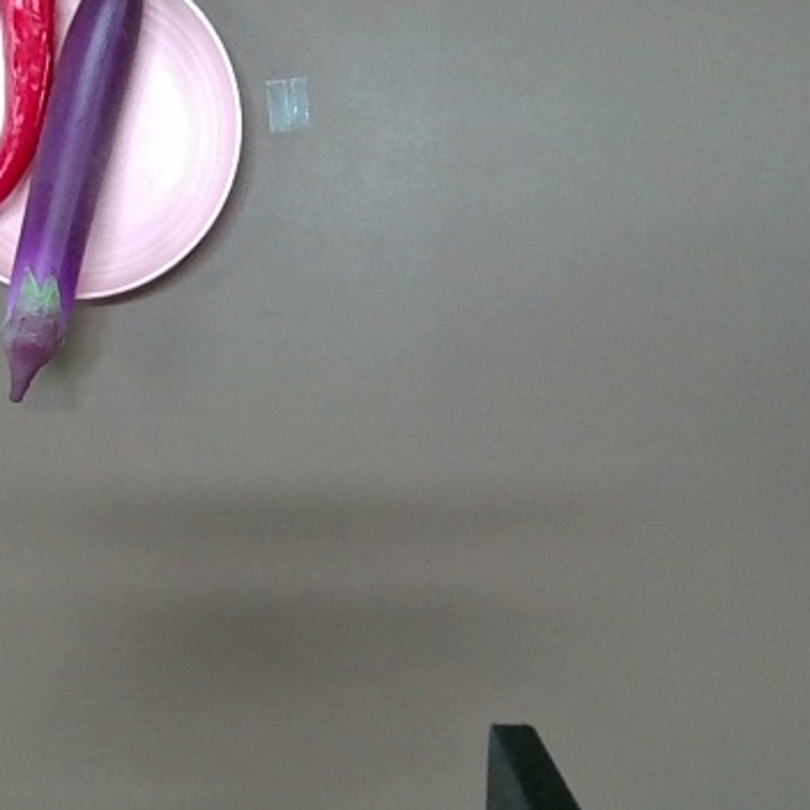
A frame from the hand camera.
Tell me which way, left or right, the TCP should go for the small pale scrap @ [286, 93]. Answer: right
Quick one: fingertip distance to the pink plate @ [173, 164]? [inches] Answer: 16.8 in
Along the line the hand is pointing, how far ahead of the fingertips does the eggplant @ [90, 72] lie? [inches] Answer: 13.8 in
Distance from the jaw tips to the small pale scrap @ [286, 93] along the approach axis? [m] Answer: 0.389 m
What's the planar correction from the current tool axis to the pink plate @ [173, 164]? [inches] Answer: left 2.3 in, up 6.8 in
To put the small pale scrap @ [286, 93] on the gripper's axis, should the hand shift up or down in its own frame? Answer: up
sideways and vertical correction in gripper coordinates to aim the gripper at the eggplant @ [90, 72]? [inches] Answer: left 3.9 in, up 8.5 in
